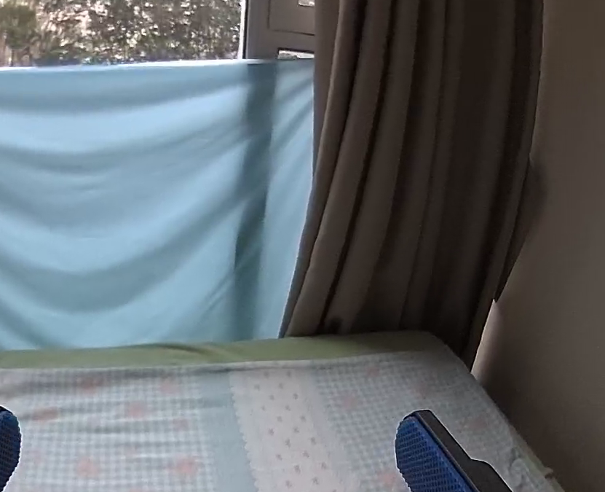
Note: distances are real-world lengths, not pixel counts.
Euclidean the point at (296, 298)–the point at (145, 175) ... 46cm.
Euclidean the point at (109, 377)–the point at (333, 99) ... 74cm.
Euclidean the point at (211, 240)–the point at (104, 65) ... 50cm.
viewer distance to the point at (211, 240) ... 109cm.
